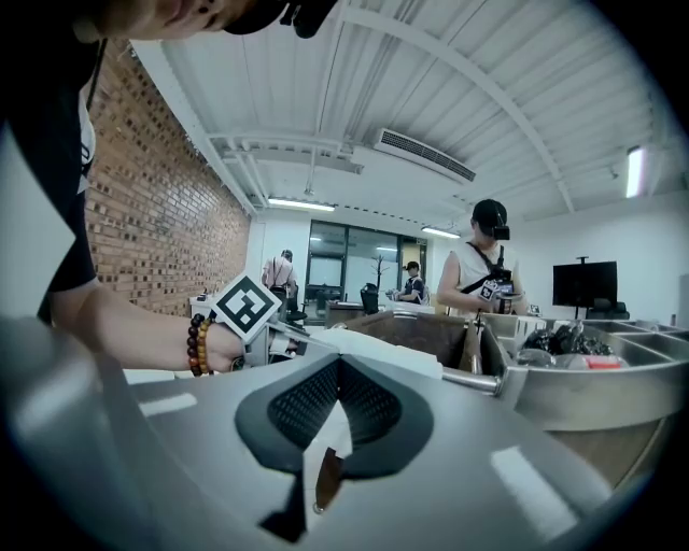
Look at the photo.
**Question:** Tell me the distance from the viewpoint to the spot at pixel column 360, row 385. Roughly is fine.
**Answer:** 86 millimeters

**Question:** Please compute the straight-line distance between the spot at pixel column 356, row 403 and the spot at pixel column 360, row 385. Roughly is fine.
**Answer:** 14 millimeters

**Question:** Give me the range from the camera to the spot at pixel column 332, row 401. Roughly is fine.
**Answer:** 96 millimeters

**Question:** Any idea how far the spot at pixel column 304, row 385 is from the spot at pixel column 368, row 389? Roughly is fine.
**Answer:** 36 millimeters

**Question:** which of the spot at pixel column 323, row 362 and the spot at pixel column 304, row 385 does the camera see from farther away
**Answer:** The spot at pixel column 323, row 362

